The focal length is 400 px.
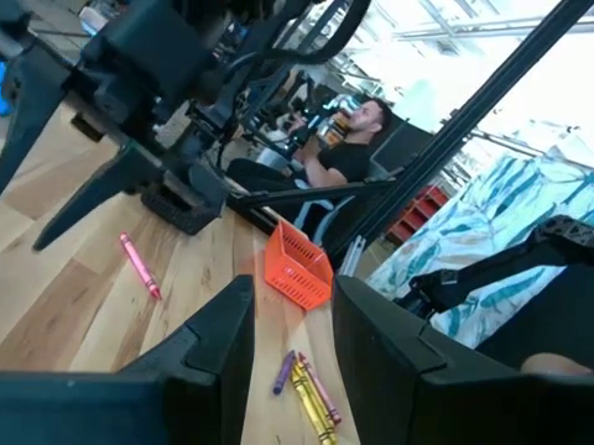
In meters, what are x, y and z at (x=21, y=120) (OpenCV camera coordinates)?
(-0.148, -0.055, 0.202)

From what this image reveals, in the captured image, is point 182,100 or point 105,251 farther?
point 105,251

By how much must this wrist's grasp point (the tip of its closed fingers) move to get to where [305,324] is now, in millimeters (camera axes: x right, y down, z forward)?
(10, 130, 480)

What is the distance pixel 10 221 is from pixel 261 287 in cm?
33.9

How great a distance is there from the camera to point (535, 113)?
346.4 cm

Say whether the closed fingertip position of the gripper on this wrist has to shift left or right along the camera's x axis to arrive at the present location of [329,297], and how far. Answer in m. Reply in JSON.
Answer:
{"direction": "right", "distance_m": 0.050}

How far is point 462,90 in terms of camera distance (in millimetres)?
3943

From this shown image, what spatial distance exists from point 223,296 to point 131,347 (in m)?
0.273

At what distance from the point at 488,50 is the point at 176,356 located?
4.487 meters

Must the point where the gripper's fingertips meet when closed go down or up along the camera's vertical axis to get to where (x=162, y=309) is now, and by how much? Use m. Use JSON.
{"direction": "down", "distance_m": 0.066}

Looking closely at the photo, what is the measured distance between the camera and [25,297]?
279 mm

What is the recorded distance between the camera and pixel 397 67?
13.906 ft

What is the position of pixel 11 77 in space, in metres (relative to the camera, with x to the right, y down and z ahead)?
(-0.150, -0.077, 0.197)

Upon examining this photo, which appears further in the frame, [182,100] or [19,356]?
[19,356]

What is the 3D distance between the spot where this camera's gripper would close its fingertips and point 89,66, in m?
0.190

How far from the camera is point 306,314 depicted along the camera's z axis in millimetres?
618

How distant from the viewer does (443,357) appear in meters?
0.064

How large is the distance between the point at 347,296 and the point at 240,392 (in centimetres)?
3.1

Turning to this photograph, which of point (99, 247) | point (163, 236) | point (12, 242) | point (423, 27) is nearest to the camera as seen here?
point (12, 242)

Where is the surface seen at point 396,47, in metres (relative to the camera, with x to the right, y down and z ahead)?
(1.021, -1.813, 4.250)

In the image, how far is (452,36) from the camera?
3998mm

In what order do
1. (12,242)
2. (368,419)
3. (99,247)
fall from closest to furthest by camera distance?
(368,419), (12,242), (99,247)

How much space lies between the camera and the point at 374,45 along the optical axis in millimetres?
4361

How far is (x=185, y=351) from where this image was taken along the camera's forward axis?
0.204 ft

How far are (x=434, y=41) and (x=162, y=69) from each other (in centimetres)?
448.8

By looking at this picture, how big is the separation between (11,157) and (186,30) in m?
0.116

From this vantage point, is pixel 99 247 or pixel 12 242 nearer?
pixel 12 242
